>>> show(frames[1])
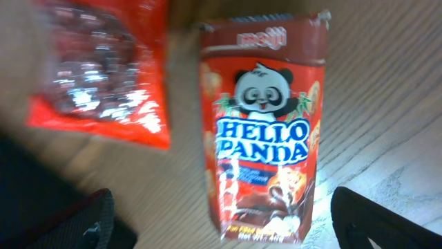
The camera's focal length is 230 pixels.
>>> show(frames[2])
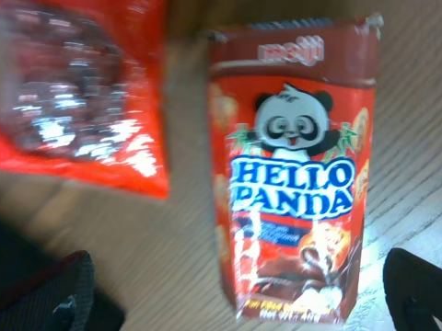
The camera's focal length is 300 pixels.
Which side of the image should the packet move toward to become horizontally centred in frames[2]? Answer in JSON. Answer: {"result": "right"}
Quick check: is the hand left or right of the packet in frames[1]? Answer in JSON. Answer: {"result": "right"}
